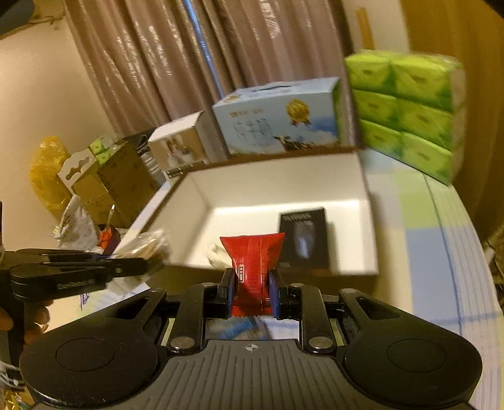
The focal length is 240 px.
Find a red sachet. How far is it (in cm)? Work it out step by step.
Location: (254, 255)
Edge pixels: (252, 235), (257, 315)
Size in pixels = √((257 − 252)² + (315 − 235)²) = 80 px
True size ≈ 4.8 cm
Distance = focal length × true size / size in pixels = 240 × 4.8 / 80 = 14.4 cm
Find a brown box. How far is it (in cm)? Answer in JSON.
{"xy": [123, 183], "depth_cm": 116.4}
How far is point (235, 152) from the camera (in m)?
0.564
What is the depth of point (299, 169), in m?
0.412
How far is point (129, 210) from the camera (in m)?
1.192
